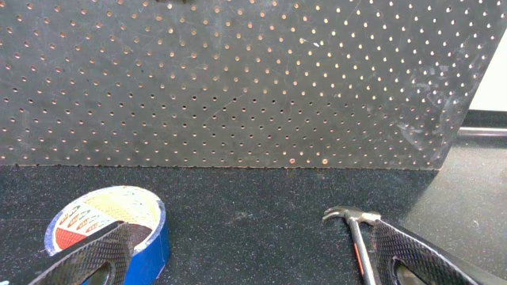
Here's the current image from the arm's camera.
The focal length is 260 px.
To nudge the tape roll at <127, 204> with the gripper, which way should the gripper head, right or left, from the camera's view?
Left.

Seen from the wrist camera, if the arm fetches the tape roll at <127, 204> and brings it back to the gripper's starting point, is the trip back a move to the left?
No.

